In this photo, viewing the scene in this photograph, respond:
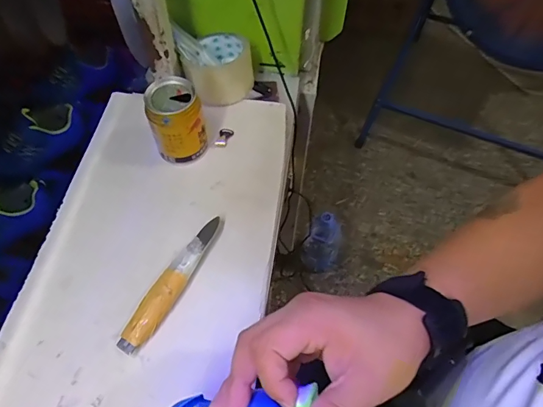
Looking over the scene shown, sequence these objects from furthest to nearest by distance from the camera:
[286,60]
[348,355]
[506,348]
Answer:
[286,60]
[506,348]
[348,355]

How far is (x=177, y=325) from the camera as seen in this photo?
416 mm

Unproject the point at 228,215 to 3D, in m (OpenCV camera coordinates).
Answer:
(-0.050, 0.014, 0.478)

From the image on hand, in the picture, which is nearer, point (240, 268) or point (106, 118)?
point (240, 268)

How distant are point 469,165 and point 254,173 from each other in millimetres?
1139

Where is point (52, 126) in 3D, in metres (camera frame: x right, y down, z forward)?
(-0.318, -0.112, 0.578)

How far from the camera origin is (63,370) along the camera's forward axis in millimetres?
385

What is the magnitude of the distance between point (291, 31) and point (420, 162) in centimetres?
95.6

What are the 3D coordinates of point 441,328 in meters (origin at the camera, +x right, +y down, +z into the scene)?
(0.113, 0.084, 0.287)

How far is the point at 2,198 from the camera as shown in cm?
49.5

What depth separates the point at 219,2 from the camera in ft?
1.783

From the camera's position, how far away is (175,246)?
1.498 feet

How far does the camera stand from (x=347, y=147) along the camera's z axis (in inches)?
55.28

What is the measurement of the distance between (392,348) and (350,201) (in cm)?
109.1

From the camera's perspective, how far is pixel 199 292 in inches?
17.19

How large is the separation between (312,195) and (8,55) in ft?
3.036

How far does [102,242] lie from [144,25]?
0.263m

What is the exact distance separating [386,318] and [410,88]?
1.494 metres

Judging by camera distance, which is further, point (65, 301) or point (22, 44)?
point (22, 44)

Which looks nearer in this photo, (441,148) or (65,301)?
(65,301)

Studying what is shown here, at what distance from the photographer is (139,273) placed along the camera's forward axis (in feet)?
1.445

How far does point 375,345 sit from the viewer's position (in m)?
0.267

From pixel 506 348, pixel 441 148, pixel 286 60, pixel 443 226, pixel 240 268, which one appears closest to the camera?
pixel 506 348
